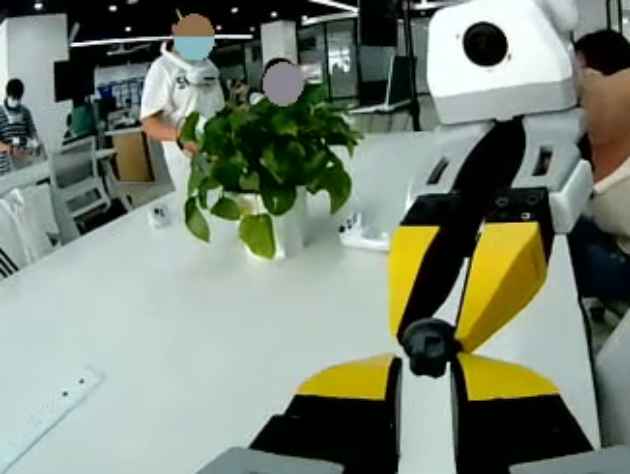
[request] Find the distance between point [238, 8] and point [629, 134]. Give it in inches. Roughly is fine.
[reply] approximately 240in
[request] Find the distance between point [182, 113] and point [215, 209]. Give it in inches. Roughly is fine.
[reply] approximately 38in
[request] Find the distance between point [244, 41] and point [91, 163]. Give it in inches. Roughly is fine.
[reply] approximately 134in
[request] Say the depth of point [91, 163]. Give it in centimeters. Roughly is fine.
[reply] approximately 281cm
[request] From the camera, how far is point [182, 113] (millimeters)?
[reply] approximately 1492mm
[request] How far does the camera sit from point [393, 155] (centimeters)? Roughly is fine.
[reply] approximately 138cm
